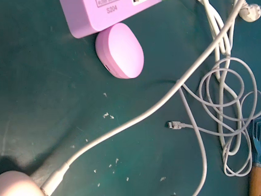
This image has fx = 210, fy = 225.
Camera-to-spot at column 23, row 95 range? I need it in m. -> 0.156 metres.
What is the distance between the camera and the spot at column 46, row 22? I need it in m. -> 0.167 metres.
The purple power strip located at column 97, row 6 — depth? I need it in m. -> 0.172 metres.
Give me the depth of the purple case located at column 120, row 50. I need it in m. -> 0.207 metres.
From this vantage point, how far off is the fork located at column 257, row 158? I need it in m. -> 0.623 metres.
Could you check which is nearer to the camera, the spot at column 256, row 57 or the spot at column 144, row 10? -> The spot at column 144, row 10.
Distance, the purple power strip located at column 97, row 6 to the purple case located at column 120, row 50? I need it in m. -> 0.049 metres.
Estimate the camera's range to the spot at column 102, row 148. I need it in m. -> 0.229 metres.
